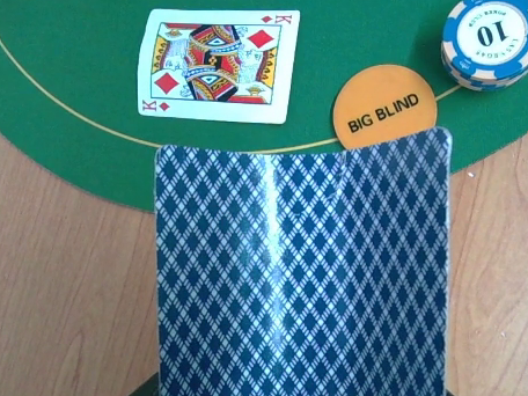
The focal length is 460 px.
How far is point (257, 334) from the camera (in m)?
0.081
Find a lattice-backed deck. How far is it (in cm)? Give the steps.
Location: (303, 337)
Edges: (158, 318), (446, 318)
Size in the image = 446 - 158 = 288 px
Actual size: about 4.8 cm
Depth = focal length * actual size / size in the image = 460 * 4.8 / 288 = 7.7 cm
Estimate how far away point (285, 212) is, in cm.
8.1
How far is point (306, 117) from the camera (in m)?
0.229
